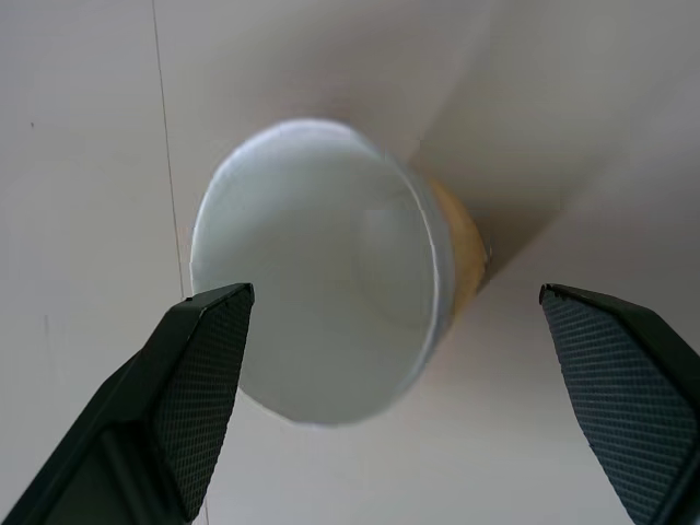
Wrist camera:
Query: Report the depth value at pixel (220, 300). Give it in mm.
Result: 85 millimeters
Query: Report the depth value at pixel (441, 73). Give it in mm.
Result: 173 millimeters
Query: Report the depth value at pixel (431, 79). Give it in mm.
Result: 175 millimeters
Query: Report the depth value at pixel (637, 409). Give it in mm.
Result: 69 millimeters
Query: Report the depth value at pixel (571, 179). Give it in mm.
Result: 155 millimeters
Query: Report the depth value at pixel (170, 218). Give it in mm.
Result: 263 millimeters
